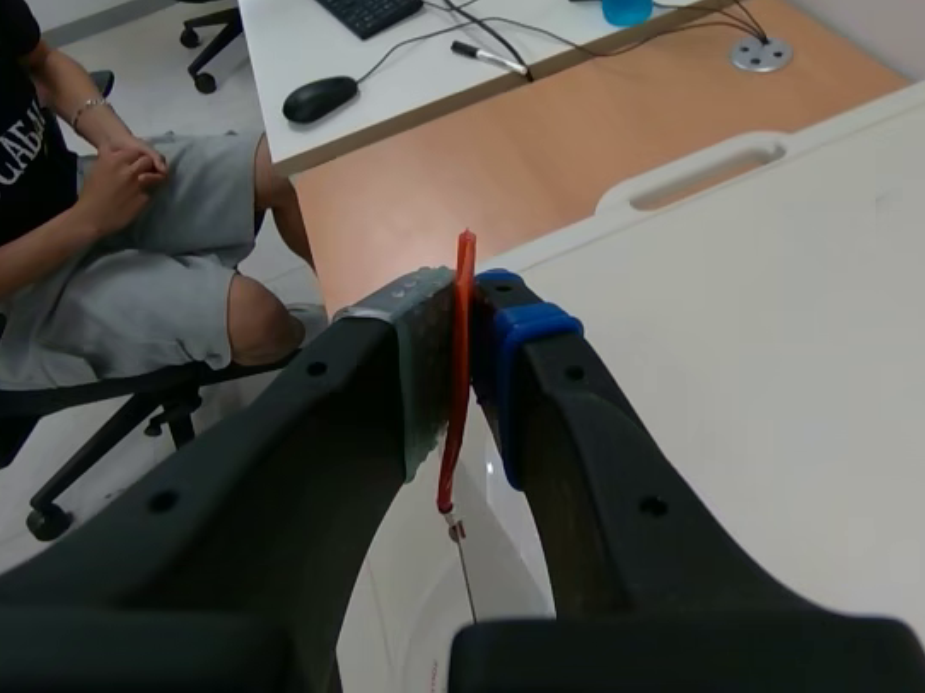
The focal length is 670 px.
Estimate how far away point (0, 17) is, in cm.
95.2
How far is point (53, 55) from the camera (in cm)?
107.4
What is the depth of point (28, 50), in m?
1.014
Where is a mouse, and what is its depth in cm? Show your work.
Location: (309, 103)
Opposite edges: (286, 117), (352, 78)
Apparent size = sqrt((352 - 286)**2 + (117 - 78)**2) = 77 px
Physical size ~ 10.3 cm
Depth = focal length * physical size / apparent size = 670 * 10.3 / 77 = 89.6 cm
